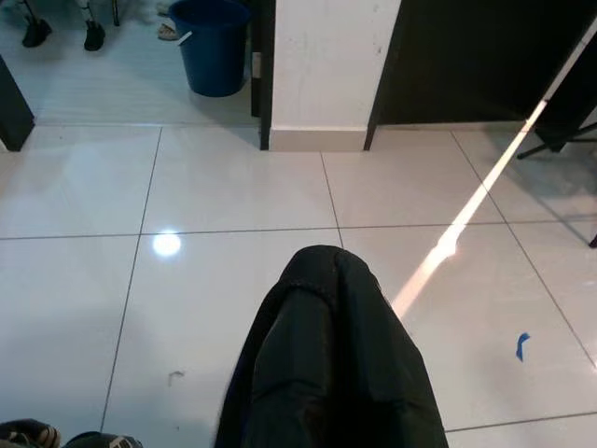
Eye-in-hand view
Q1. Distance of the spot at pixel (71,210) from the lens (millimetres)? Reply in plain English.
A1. The range from the camera to the spot at pixel (71,210) is 989 mm.

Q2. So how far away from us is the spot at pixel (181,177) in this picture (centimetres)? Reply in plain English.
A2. The estimated depth of the spot at pixel (181,177) from the camera is 110.8 cm.

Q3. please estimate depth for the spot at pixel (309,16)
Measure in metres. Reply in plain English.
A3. The spot at pixel (309,16) appears at a camera distance of 0.940 m.

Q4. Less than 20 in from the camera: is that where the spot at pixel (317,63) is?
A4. no

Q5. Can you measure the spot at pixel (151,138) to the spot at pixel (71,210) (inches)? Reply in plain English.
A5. The distance of the spot at pixel (151,138) from the spot at pixel (71,210) is about 13.6 in.

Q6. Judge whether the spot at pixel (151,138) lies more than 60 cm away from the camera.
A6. yes

